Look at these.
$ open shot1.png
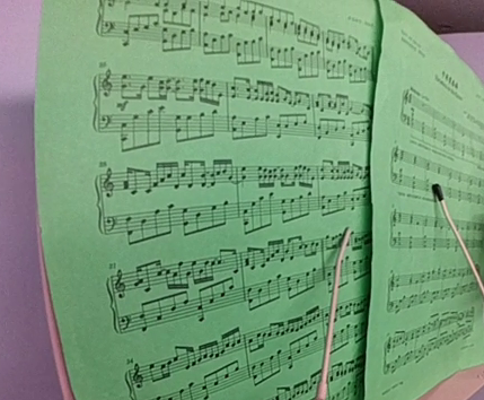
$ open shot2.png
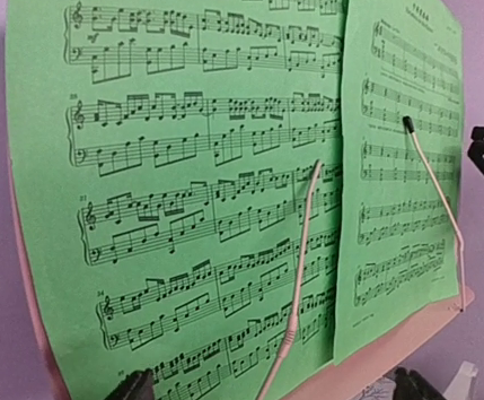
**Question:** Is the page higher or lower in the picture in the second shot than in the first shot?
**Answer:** Higher.

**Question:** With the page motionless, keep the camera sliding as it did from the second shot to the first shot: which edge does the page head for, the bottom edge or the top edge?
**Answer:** The bottom edge.

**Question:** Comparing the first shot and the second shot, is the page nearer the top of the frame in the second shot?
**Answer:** Yes.

